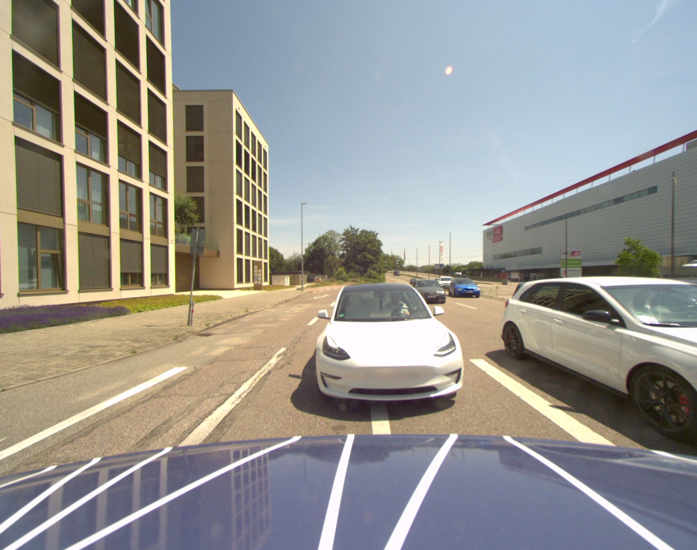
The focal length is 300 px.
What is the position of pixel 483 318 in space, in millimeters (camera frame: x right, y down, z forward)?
(5147, 1669, 11515)

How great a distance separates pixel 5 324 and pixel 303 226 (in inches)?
1076

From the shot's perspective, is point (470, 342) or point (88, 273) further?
point (88, 273)

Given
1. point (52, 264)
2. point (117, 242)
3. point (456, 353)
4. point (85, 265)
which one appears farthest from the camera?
point (117, 242)

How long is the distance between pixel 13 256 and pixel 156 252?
9263mm

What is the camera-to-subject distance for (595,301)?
374 cm

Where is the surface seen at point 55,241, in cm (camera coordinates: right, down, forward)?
(-1409, -161, 1480)

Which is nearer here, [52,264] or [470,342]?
[470,342]

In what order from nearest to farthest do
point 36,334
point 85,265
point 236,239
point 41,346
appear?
point 41,346 → point 36,334 → point 85,265 → point 236,239

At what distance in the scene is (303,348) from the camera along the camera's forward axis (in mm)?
7415

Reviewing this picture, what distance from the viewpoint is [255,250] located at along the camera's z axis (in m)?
42.8

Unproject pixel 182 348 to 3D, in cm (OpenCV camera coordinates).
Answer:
(-454, 201, 834)

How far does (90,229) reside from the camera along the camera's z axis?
16.3m

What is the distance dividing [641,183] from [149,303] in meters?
100

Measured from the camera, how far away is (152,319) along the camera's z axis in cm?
1290

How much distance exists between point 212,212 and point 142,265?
16.7 m

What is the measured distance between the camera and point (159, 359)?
7108 mm

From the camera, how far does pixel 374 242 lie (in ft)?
255

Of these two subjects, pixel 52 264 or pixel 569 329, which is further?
pixel 52 264

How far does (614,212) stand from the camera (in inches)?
3139

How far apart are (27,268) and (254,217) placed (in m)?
30.2

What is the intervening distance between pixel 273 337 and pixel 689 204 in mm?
89554

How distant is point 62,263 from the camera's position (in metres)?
14.8
